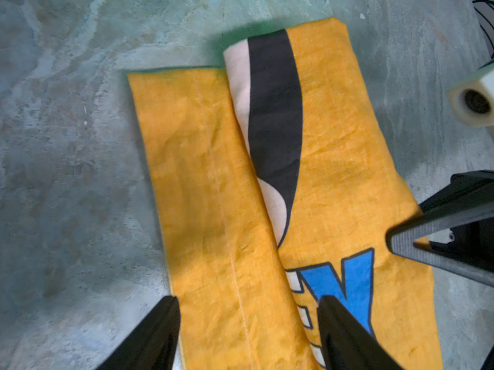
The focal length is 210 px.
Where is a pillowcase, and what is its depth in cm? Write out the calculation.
Location: (205, 179)
Edge pixels: (162, 235), (408, 189)
Apparent span = √((408 - 162)² + (235 - 189)²) = 250 px
Physical span ≈ 17.6 cm
Depth = focal length × physical span / apparent span = 210 × 17.6 / 250 = 14.8 cm
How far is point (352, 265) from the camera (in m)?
0.136
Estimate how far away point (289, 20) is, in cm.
21.4
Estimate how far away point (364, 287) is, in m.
0.137
